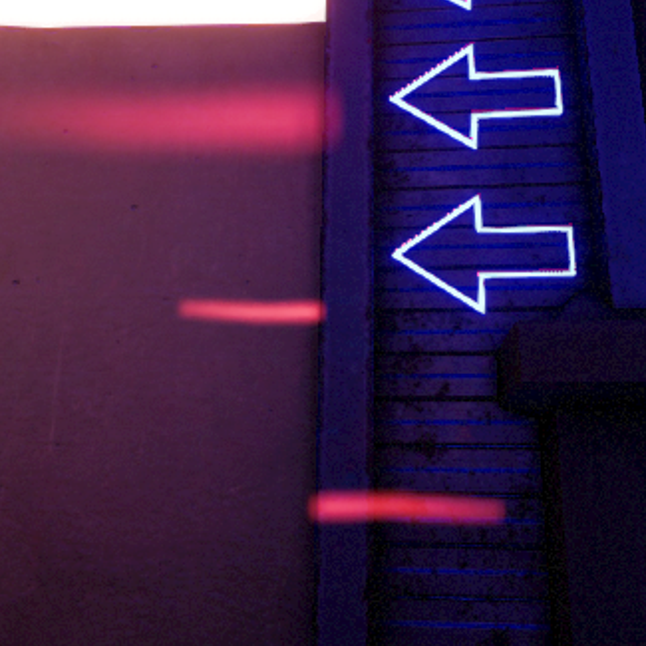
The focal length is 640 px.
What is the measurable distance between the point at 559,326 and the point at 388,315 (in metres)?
1.33

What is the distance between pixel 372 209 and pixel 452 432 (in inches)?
72.4

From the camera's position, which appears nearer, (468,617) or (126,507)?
(468,617)

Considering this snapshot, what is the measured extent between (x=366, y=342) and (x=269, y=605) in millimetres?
2222

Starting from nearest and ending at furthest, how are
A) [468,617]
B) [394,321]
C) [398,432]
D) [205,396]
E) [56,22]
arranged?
[468,617] → [398,432] → [394,321] → [205,396] → [56,22]

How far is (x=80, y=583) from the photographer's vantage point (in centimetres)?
494

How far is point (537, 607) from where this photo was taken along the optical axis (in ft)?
13.7

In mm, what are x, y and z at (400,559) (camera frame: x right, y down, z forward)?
(552, 1696, 4366)

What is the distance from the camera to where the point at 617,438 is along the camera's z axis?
13.8 feet

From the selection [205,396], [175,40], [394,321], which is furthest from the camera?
[175,40]

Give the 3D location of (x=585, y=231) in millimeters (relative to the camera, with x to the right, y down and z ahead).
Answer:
(2066, -690, 5146)

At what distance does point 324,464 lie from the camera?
14.6 feet

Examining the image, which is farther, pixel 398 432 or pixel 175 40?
pixel 175 40

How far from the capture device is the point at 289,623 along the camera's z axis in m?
4.78

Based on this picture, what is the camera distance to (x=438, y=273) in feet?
16.8

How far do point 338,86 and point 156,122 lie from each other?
77.8 inches

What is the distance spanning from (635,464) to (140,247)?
14.7ft

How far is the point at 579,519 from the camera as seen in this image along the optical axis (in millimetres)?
4033

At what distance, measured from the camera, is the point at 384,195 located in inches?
213

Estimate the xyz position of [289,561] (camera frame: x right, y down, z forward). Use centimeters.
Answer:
(-27, 194, 495)

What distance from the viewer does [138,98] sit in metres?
6.55

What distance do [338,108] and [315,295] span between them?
5.07 ft
